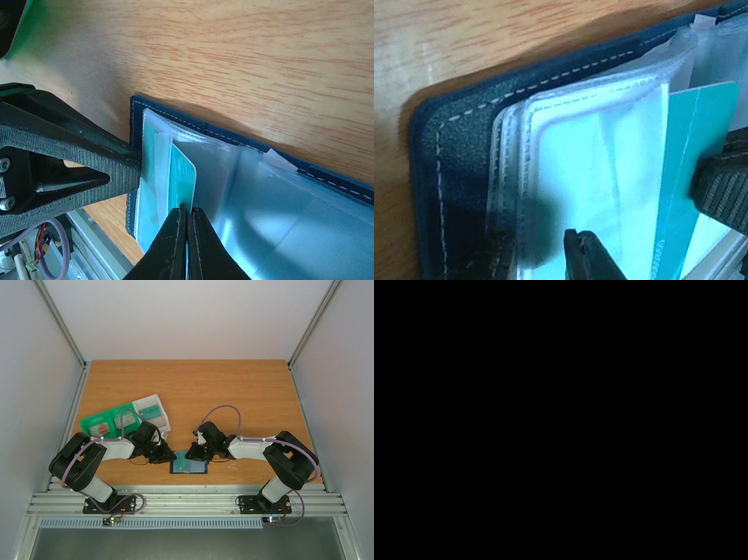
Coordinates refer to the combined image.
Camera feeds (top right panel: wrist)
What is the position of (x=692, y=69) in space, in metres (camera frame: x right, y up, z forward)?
(0.036, 0.019, 0.126)

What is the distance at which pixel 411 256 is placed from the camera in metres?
0.083

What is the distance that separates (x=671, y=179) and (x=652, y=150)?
0.045ft

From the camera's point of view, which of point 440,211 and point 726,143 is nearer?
point 440,211

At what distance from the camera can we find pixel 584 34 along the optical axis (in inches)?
3.72

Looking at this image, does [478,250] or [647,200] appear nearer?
[478,250]

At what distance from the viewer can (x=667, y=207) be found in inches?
4.95

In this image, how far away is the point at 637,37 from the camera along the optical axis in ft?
0.351

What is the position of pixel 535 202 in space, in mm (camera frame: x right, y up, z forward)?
(-5, -12, 92)

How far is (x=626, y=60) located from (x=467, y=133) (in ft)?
0.151

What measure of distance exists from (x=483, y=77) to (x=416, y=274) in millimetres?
39

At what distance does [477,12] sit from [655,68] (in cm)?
5.0

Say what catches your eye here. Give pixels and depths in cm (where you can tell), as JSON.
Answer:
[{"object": "clear pockets", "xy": [599, 143]}, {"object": "card holder", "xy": [447, 156], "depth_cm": 7.6}, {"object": "teal credit card", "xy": [699, 131], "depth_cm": 11.5}]

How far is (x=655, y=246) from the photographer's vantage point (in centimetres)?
13.3

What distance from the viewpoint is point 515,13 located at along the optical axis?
77 mm

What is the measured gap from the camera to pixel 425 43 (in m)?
0.066

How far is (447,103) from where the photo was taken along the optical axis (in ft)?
0.235
